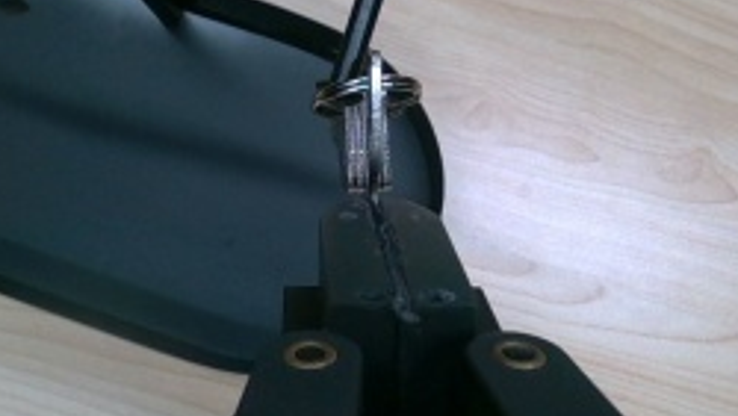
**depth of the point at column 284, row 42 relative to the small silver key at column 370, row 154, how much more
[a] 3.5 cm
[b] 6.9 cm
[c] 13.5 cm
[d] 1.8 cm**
[c] 13.5 cm

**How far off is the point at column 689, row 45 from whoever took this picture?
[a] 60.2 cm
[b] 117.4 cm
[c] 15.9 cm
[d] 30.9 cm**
[d] 30.9 cm

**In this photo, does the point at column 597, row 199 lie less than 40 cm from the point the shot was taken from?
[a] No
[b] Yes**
[b] Yes

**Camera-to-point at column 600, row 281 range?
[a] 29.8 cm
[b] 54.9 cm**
[a] 29.8 cm

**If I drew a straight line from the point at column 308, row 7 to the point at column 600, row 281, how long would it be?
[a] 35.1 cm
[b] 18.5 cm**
[b] 18.5 cm

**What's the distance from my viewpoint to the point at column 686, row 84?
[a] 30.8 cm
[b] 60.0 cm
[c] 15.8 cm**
[a] 30.8 cm

